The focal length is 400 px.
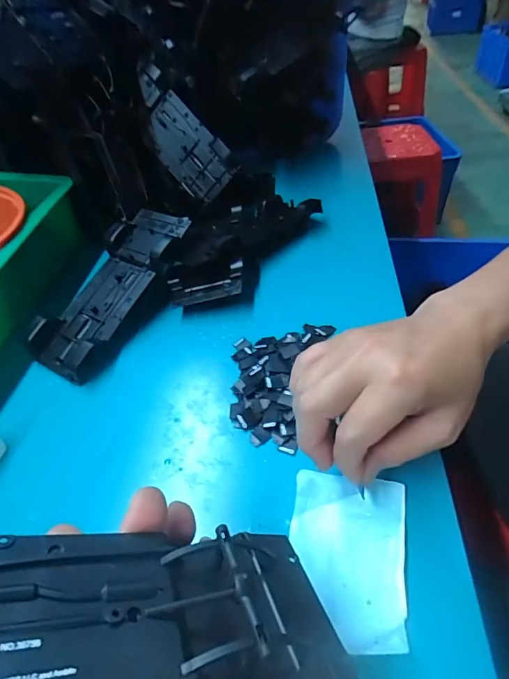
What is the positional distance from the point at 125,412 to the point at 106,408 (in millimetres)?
18

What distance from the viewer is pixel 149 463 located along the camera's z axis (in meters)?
0.304

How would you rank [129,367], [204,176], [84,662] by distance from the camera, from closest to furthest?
[84,662] → [129,367] → [204,176]

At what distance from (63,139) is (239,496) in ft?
1.334

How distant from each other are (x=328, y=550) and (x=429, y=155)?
1343 millimetres

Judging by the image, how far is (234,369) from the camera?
354 millimetres

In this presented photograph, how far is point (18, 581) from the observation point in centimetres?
13.3

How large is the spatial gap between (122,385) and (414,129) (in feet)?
4.518

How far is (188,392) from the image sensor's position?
13.65 inches

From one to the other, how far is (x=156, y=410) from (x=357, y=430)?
0.613 feet

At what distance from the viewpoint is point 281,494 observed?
0.277 meters

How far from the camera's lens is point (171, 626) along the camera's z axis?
13.9cm

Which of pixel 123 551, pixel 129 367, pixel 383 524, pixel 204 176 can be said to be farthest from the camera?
pixel 204 176

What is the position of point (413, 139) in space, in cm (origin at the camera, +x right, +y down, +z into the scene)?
(51.3, -64.5, 130.0)

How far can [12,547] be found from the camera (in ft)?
0.471

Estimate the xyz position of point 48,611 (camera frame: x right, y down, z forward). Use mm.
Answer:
(-66, 87, 129)

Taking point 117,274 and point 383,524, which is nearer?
point 383,524

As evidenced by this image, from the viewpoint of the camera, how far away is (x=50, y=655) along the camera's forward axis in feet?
0.388

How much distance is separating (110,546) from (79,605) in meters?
0.025

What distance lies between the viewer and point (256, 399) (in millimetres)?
324

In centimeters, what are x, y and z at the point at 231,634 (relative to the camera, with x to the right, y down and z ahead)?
(-0.8, 10.7, 14.6)

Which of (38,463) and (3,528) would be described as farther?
(38,463)

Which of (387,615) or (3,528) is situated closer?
(387,615)
